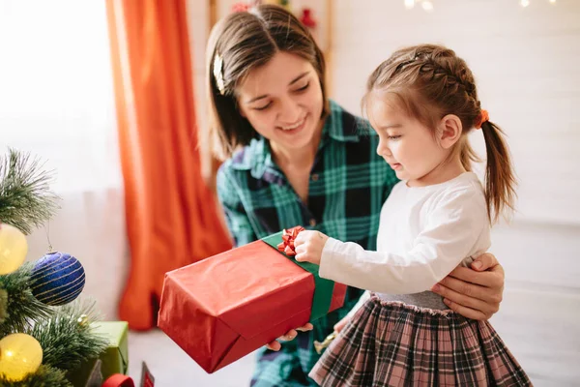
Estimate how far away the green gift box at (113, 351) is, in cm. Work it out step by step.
Edge pixels: (96, 321), (106, 377)
Actual size ≈ 14.6 cm
Apparent size = √((106 − 96)² + (377 − 321)²) = 57 px
Focal length ≈ 490 px
Distance from the camera = focal length × actual size ÷ apparent size = 490 × 14.6 ÷ 57 = 125.5 cm
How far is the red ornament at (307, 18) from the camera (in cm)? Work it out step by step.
Edge pixels: (304, 8), (312, 29)
Actual size ≈ 10.2 cm
Apparent size = √((312 − 304)² + (29 − 8)²) = 22 px
Distance from the camera = focal length × actual size ÷ apparent size = 490 × 10.2 ÷ 22 = 227.2 cm
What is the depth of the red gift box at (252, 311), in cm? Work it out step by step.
Edge pixels: (170, 339), (316, 265)
Actual size ≈ 29.3 cm
Apparent size = √((316 − 170)² + (339 − 265)²) = 164 px
Distance from the camera = focal length × actual size ÷ apparent size = 490 × 29.3 ÷ 164 = 87.5 cm
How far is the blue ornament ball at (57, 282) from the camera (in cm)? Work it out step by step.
Edge pixels: (29, 279), (85, 279)
Actual size ≈ 10.2 cm
Apparent size = 85 − 29 = 56 px
Distance from the camera = focal length × actual size ÷ apparent size = 490 × 10.2 ÷ 56 = 89.2 cm
